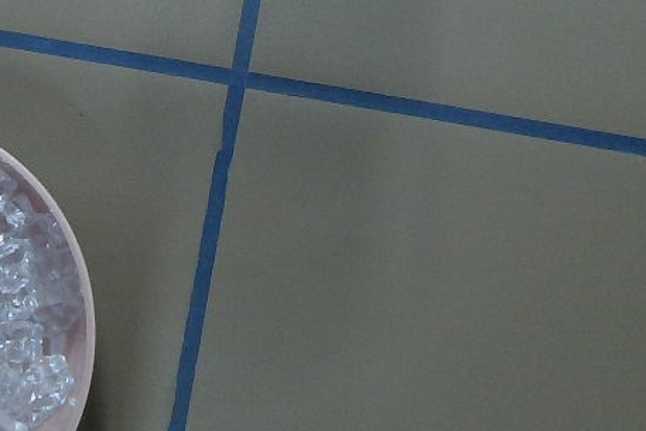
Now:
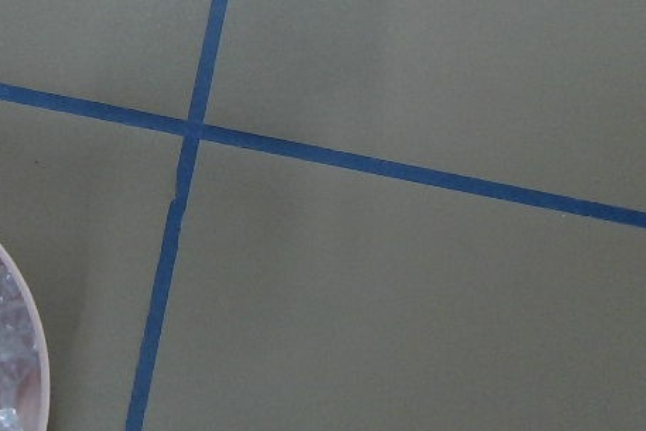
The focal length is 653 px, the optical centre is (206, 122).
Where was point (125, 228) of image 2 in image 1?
[171, 179]
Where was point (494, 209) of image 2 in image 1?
[562, 154]
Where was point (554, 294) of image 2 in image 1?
[632, 244]
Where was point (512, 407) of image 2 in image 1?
[586, 364]
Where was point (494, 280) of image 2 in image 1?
[564, 229]
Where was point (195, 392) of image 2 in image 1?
[247, 345]
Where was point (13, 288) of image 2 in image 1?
[59, 236]
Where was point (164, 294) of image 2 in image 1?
[213, 246]
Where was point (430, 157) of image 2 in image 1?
[491, 100]
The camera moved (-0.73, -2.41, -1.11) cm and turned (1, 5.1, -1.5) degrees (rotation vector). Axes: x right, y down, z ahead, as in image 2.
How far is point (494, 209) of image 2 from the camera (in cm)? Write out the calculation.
In image 1: (562, 154)
Lens distortion: small
Without the rotation = (562, 154) rotated by (-1, -5.1, 1.5) degrees = (489, 172)
Shift in y = 172 - 209 = -37 px
Pixels from centre = 172 - 122 = 50 px
Depth = (focal length * move down - pixels from centre * move ahead) / shift = (653 * (-2.41) - 50 * (-1.11)) / (-37) = (-1573.73 - (-55.5)) / (-37) = -1518.23 / (-37) = 41.0 cm
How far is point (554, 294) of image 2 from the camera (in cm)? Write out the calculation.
In image 1: (632, 244)
Lens distortion: small
Without the rotation = (632, 244) rotated by (-1, -5.1, 1.5) degrees = (552, 259)
Shift in y = 259 - 294 = -35 px
Pixels from centre = 259 - 122 = 137 px
Depth = (focal length * move down - pixels from centre * move ahead) / shift = (653 * (-2.41) - 137 * (-1.11)) / (-35) = (-1573.73 - (-152.07)) / (-35) = -1421.66 / (-35) = 40.6 cm
